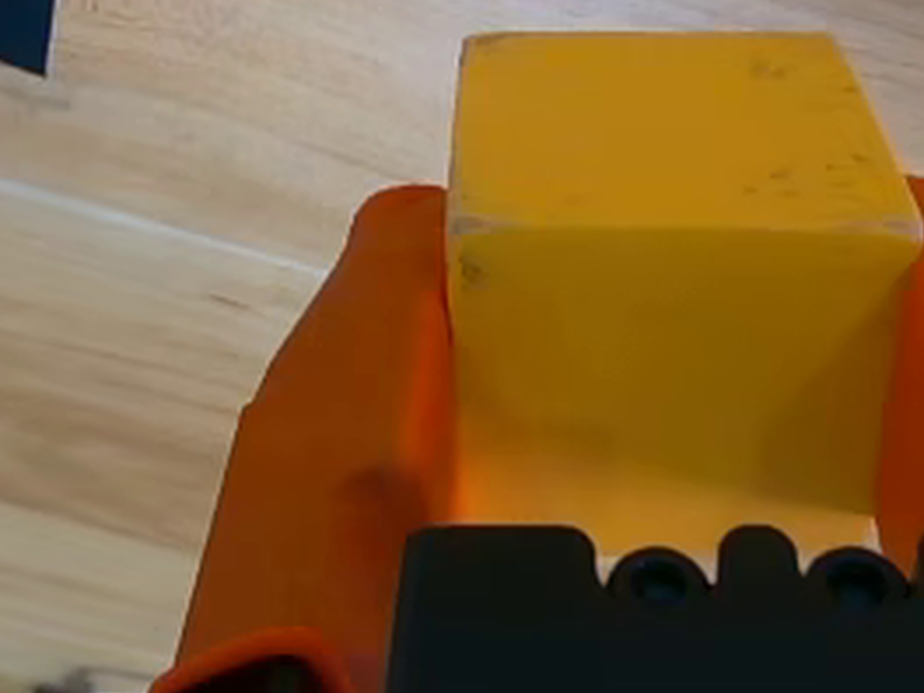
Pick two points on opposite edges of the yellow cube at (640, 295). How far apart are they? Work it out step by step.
Actual size ~ 4.0 cm
Edge pixels: (453, 295), (897, 295)
Apparent size = 897 - 453 = 444 px
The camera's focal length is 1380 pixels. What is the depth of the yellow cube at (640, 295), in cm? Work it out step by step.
Distance = focal length * actual size / apparent size = 1380 * 4.0 / 444 = 12.4 cm
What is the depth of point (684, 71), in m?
0.14
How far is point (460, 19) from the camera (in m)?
0.28
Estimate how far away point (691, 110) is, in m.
0.14
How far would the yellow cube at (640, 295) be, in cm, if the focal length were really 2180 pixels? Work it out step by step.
Distance = focal length * actual size / apparent size = 2180 * 4.0 / 444 = 19.6 cm
